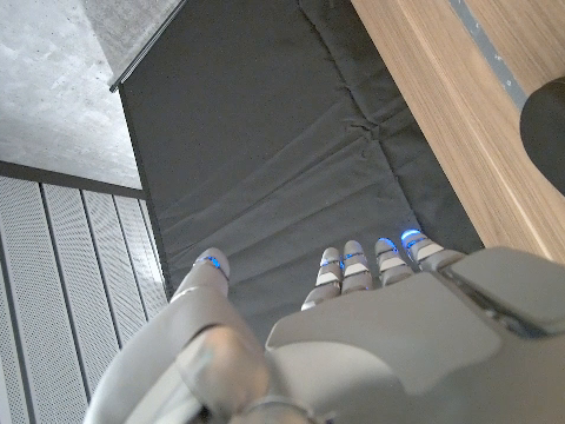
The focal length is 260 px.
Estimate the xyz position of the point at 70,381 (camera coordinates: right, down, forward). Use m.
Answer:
(-0.905, 0.663, 1.090)

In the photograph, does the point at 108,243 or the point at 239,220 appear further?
the point at 108,243

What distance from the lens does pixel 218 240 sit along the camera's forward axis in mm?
811

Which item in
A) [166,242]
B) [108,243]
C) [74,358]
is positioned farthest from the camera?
[108,243]

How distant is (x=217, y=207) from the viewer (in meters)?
0.825

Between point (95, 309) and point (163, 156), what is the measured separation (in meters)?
0.897

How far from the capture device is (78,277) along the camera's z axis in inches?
51.64

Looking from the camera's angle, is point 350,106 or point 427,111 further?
point 350,106

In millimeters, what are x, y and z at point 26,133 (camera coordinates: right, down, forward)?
(-1128, -314, 1179)

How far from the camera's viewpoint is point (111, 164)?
1586 mm

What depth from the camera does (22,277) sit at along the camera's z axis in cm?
111.9

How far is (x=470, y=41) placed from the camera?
26.6cm

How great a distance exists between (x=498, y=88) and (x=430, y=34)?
0.402 feet

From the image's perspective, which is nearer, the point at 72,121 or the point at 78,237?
the point at 72,121

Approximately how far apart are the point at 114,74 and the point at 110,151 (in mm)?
516

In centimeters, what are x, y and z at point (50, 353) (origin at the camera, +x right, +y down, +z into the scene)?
(-97.1, 54.7, 107.5)

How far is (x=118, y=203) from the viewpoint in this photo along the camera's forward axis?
68.42 inches

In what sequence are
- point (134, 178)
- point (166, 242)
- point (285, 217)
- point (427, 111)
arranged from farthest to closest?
point (134, 178)
point (166, 242)
point (285, 217)
point (427, 111)

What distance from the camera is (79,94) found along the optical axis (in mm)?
1124

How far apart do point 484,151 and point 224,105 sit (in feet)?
2.366

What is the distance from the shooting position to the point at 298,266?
2.314ft

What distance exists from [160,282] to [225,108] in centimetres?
133.1

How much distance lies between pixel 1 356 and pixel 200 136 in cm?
105.3
